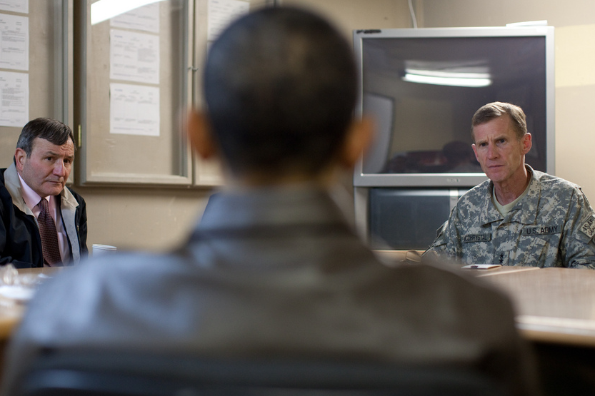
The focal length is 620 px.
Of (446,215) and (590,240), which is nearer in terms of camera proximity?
(590,240)

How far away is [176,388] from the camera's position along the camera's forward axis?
0.47 m

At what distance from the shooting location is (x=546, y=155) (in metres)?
3.63

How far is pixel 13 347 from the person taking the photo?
21.0 inches

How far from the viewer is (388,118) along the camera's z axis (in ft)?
12.4

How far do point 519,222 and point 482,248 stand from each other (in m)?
0.18

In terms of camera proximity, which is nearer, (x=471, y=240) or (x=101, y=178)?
(x=471, y=240)

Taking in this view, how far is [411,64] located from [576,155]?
1.21m

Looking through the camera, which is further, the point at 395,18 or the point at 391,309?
the point at 395,18

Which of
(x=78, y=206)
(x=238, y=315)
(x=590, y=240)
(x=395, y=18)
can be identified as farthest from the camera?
(x=395, y=18)

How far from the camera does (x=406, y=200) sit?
3.73m

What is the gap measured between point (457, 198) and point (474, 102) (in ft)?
1.94

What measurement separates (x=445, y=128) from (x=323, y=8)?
1176mm

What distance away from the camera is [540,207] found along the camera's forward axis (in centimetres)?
254

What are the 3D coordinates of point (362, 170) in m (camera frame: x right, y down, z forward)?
(0.39, -0.16, 3.77)

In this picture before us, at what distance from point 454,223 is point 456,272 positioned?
2.20m

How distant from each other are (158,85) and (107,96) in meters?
0.30

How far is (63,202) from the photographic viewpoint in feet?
8.88

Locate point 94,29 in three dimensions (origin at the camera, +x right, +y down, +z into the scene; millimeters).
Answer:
(-1041, -864, 3153)

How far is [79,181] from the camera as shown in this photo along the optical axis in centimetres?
314

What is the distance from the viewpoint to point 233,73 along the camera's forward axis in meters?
0.54

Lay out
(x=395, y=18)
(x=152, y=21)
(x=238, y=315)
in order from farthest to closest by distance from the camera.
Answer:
(x=395, y=18)
(x=152, y=21)
(x=238, y=315)

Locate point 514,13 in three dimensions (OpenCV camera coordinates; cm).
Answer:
(146, -124, 420)
